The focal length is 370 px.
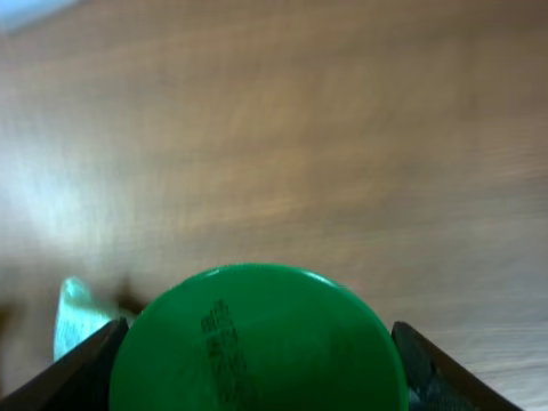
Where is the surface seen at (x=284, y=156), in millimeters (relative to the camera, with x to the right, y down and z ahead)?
(8, -35, 265)

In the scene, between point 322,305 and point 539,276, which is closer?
point 322,305

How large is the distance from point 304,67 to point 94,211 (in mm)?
188

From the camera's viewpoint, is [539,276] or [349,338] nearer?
[349,338]

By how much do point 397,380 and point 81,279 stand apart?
253mm

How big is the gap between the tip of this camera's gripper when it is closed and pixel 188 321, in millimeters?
19

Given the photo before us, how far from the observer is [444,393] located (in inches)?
2.63

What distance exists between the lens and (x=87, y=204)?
27.2 cm

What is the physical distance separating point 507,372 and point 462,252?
84mm

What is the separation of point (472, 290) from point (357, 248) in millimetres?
81

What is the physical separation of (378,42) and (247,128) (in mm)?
112

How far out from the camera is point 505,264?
25.4 centimetres

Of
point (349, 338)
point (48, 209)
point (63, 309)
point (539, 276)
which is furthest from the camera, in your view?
point (48, 209)

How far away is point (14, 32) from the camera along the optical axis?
11.17 inches

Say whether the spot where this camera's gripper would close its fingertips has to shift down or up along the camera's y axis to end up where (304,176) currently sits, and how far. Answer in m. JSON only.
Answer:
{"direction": "up", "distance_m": 0.055}

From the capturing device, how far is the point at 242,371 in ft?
0.288

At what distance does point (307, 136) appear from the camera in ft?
0.871

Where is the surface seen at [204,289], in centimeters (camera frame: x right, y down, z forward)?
(-1.7, 2.1, 9.3)

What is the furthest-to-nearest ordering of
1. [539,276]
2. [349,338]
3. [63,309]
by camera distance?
[539,276] → [63,309] → [349,338]

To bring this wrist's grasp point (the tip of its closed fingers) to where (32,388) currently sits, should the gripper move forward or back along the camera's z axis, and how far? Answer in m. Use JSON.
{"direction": "back", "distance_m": 0.036}

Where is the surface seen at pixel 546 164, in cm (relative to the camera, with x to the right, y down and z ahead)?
(18.5, -2.8, 25.6)

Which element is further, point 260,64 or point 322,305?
point 260,64

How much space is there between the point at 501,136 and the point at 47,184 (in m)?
0.331

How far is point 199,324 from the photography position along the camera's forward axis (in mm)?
91

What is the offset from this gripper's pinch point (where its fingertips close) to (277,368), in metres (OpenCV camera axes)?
(0.004, 0.004, -0.007)

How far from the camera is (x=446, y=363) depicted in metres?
0.071

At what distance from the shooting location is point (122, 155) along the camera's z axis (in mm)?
272
